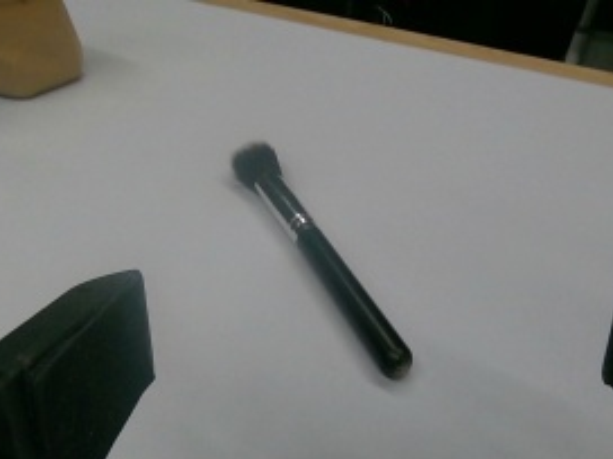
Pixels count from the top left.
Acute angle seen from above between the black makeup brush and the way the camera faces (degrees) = 26
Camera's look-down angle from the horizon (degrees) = 38
